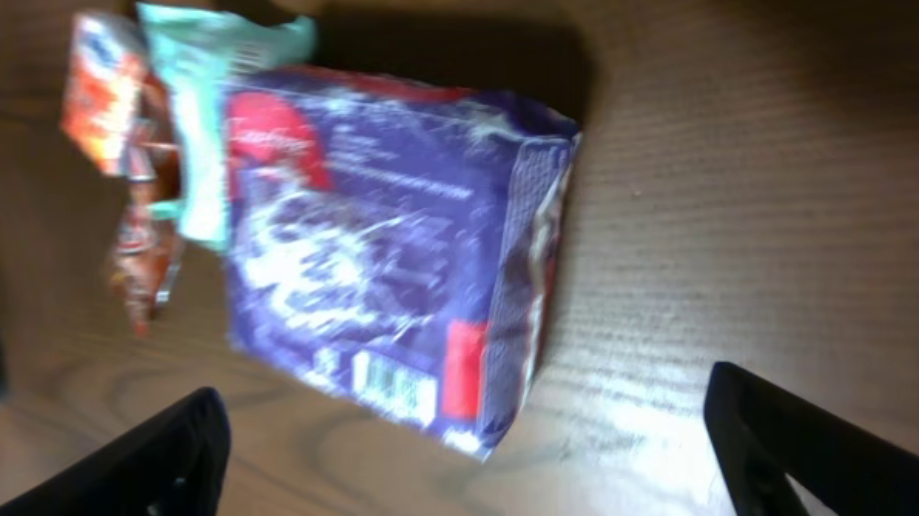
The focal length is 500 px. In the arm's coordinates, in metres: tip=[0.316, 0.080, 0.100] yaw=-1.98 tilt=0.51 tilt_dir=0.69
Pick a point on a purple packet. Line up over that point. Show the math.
Purple packet: pixel (400, 176)
Going straight down, the gripper lands at: (583, 276)
Offset right in the image ≈ -0.044 m
Offset up in the image ≈ 0.041 m
Image right, in the arm's axes = (cos(yaw), sin(yaw)) = (cos(-1.98), sin(-1.98)) = (-0.398, -0.917)
Image up, in the arm's axes = (-sin(yaw), cos(yaw)) = (0.917, -0.398)
Move = offset right · image right + offset up · image up = -0.044 · (-0.398, -0.917) + 0.041 · (0.917, -0.398) = (0.055, 0.024) m
New position = tip + move = (0.316, 0.080) + (0.055, 0.024) = (0.371, 0.104) m
Length of the move = √(0.055² + 0.024²) = 0.060 m
Lined up already (within 0.02 m)? 0.060 ≥ 0.02, so no
